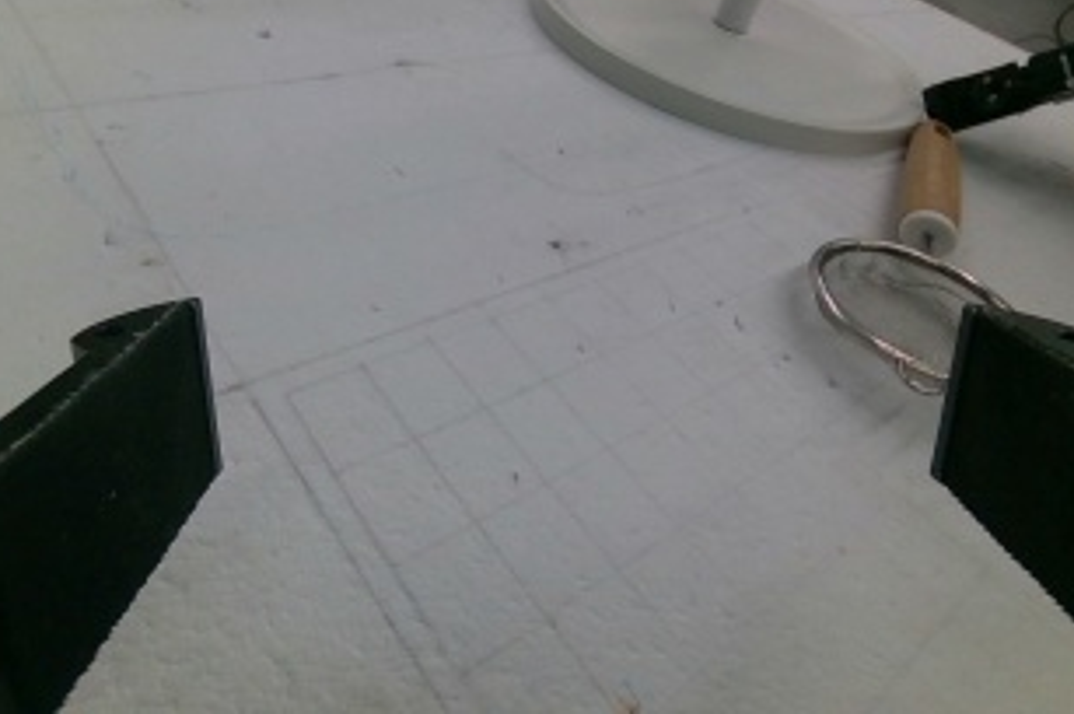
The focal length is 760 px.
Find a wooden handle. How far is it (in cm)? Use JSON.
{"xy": [928, 211], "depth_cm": 27.2}
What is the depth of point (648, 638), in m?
0.148
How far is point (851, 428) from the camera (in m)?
0.206
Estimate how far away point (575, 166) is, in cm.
27.7
